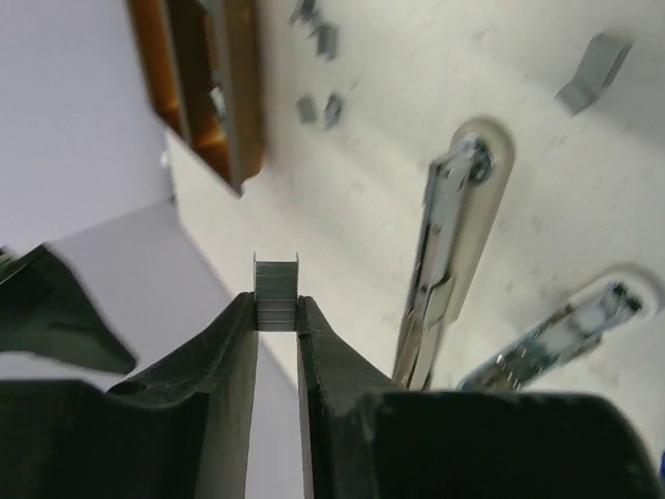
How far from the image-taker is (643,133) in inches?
7.76

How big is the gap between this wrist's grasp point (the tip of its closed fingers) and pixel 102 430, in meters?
0.113

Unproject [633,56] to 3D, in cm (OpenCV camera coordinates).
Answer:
(11.9, -7.7, 18.9)

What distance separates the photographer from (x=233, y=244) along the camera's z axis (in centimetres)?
68.2

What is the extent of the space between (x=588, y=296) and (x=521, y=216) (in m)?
0.053

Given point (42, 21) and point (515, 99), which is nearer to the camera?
point (515, 99)

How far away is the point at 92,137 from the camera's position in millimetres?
730

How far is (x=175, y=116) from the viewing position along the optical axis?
0.556m

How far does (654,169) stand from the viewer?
0.654 ft

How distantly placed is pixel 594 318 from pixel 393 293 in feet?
0.580

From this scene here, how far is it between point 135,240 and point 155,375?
33.19 inches

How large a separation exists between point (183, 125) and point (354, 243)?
252 mm

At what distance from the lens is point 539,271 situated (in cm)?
26.5

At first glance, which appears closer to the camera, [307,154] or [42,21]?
[307,154]

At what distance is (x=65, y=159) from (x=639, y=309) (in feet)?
2.618

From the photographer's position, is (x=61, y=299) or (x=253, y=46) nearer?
(x=61, y=299)

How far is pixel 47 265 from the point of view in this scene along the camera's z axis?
229mm

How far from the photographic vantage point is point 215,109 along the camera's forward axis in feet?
1.649

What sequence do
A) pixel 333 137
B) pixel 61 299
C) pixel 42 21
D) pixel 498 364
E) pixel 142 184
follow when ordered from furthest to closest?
pixel 142 184, pixel 42 21, pixel 333 137, pixel 498 364, pixel 61 299

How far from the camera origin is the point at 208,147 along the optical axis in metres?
0.511

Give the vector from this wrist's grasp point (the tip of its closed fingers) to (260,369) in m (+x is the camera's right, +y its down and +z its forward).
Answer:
(-0.101, 0.178, 0.581)

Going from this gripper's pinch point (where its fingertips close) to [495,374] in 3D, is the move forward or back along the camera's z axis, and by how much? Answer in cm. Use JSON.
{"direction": "forward", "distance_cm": 10.8}

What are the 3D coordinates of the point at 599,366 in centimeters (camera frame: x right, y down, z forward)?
(14.7, 6.5, 25.9)

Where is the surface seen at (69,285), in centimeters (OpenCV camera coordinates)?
(-14.4, 2.0, 23.2)

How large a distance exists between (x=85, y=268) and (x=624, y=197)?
818 millimetres

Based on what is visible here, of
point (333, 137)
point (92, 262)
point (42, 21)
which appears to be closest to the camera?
point (333, 137)

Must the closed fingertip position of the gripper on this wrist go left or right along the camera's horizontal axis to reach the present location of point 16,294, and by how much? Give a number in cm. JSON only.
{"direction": "left", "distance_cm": 15.2}
